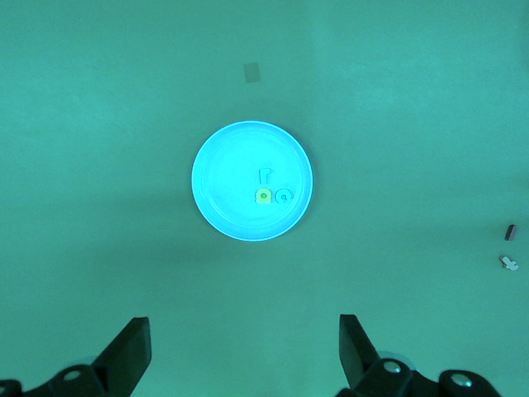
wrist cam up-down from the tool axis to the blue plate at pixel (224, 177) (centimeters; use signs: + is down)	-7.0
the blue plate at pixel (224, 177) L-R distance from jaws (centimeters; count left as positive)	+6.2
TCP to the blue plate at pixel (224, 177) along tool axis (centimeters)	38.1
